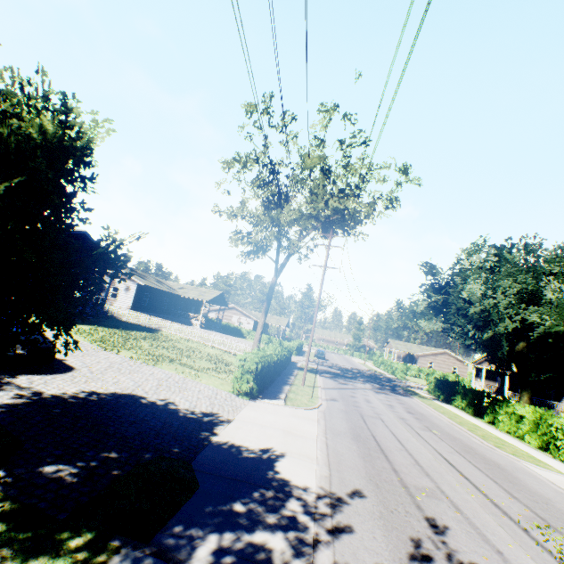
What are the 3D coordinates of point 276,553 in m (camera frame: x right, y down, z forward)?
(-0.09, 4.62, 4.81)

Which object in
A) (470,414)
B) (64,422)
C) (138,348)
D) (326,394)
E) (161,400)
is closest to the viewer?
(64,422)

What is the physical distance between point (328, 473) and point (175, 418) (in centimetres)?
517

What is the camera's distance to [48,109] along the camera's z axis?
372 centimetres

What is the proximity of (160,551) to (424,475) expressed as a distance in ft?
28.3

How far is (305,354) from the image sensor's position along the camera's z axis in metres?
53.3

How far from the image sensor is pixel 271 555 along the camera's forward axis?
15.6 feet

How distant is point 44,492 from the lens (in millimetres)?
4961

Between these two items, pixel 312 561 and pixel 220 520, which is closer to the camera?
pixel 312 561

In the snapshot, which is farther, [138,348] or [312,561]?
[138,348]

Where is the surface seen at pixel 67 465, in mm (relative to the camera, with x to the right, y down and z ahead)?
(-4366, 3739, 5782)

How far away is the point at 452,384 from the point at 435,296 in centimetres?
934

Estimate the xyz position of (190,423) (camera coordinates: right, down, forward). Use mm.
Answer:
(-3043, 4709, 9430)

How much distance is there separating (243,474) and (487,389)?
175ft

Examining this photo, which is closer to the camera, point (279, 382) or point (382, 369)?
point (279, 382)

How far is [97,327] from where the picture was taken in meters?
20.1

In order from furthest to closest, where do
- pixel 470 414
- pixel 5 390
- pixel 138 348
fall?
pixel 470 414 > pixel 138 348 > pixel 5 390

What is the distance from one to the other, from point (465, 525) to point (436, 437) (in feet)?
27.4

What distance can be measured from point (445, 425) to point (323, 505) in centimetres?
1518

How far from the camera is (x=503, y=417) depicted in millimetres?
19686

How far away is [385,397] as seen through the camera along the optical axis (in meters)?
23.4

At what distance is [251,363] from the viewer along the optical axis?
14.1 m

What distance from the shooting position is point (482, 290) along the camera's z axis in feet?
66.4
